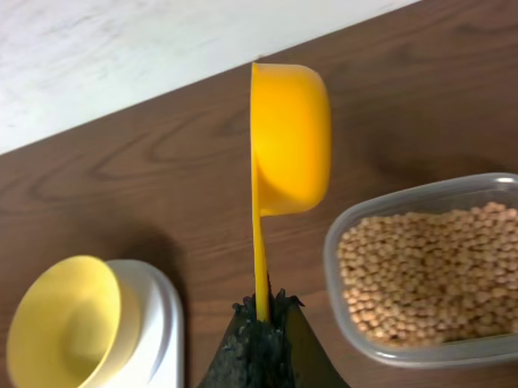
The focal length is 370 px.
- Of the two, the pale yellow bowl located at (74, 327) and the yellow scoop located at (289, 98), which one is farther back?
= pale yellow bowl
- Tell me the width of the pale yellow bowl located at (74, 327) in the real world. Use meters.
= 0.118
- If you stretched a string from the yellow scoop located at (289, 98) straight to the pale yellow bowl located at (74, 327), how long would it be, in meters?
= 0.339
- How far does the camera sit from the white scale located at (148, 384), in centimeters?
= 32.2
